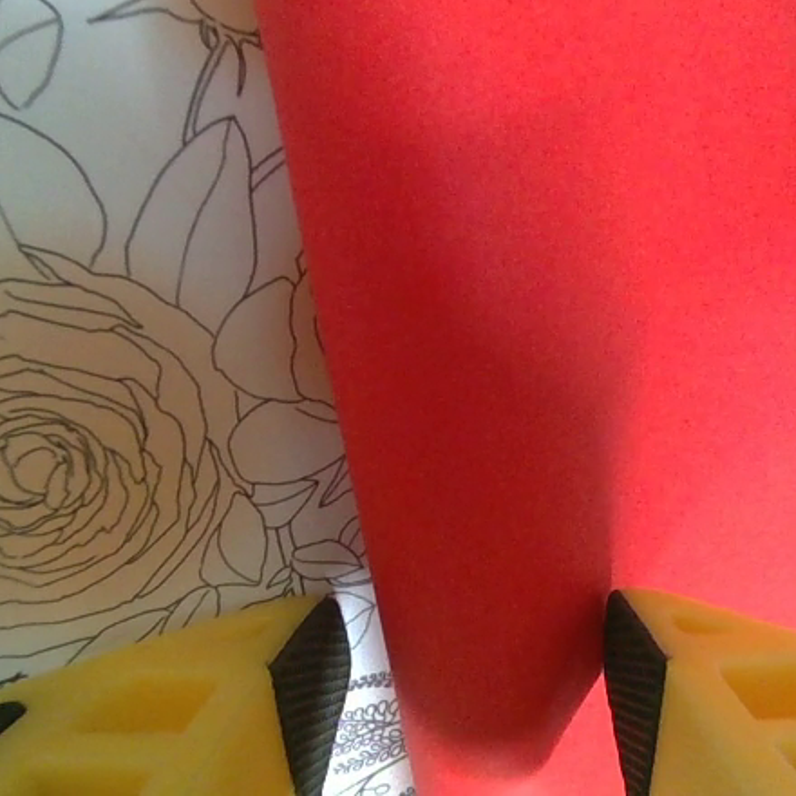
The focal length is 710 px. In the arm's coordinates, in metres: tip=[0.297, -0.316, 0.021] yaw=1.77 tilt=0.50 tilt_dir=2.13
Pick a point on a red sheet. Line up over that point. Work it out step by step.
Red sheet: at (563, 140)
Where the gripper would land: (468, 620)
Error right in the image ~ 0.013 m
Error up in the image ~ 0.061 m
Image right, in the arm's axes = (cos(yaw), sin(yaw)) = (cos(1.77), sin(1.77)) = (-0.198, 0.980)
Image up, in the arm's axes = (-sin(yaw), cos(yaw)) = (-0.980, -0.198)
Move = error right * image right + error up * image up = 0.013 * (-0.198, 0.980) + 0.061 * (-0.980, -0.198) = (-0.062, 0.001) m
Goal = tip + move = (0.297, -0.316) + (-0.062, 0.001) = (0.235, -0.315) m
Distance to move = sqrt((-0.062)**2 + 0.001**2) = 0.062 m
Already lined up (within 0.02 m)? 0.062 >= 0.02, so no
